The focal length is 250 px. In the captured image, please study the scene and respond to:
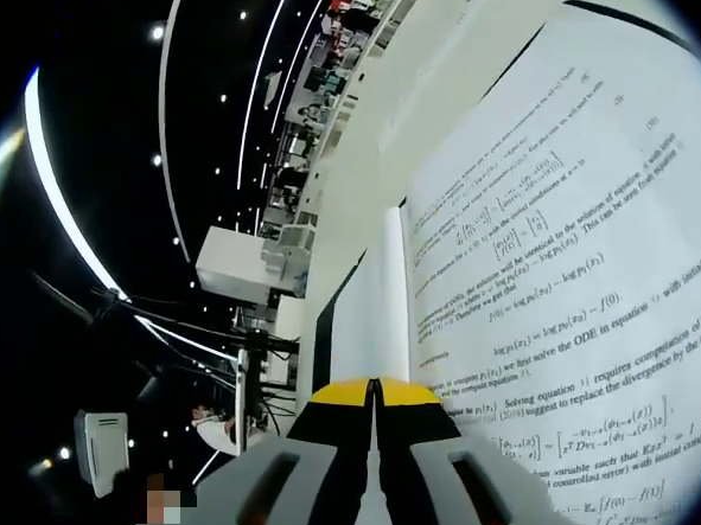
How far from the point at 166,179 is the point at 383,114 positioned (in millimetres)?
3301

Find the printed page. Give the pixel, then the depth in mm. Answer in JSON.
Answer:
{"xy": [548, 279], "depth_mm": 56}

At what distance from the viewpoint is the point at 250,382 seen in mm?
468

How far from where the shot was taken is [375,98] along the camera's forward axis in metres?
0.443

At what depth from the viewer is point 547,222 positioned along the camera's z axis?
0.060 meters

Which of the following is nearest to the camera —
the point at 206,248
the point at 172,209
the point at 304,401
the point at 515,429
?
the point at 515,429

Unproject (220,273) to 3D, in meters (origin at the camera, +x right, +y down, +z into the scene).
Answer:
(-2.265, 0.167, 3.927)

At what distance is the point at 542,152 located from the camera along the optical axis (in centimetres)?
6.3

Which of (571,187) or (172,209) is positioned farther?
(172,209)

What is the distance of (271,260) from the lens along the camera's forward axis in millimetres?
3794

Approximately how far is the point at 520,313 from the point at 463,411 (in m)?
0.041

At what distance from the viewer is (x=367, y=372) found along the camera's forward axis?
0.171 metres

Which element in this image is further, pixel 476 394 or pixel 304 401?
pixel 304 401

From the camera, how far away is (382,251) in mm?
184

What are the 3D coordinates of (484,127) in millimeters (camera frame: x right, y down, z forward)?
(64, -67, 96)

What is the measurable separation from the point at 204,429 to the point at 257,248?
128.82 inches

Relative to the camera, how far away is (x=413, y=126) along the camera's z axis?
21.4 centimetres

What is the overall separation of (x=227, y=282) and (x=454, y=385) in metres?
4.639
